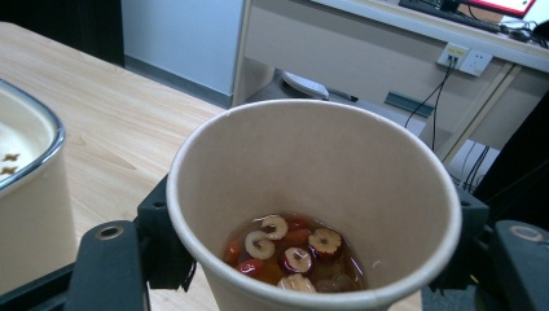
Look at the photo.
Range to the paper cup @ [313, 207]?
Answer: ~131 mm
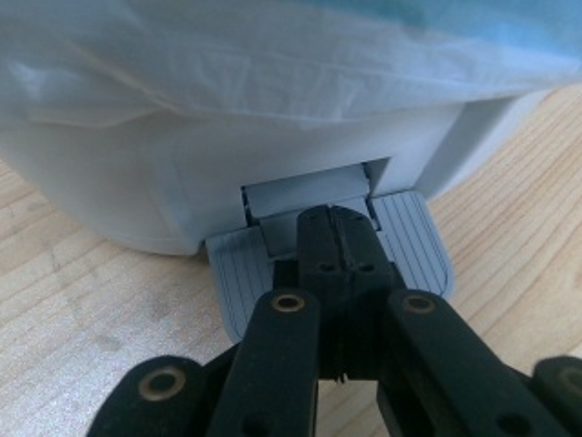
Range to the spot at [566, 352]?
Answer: ~117 mm
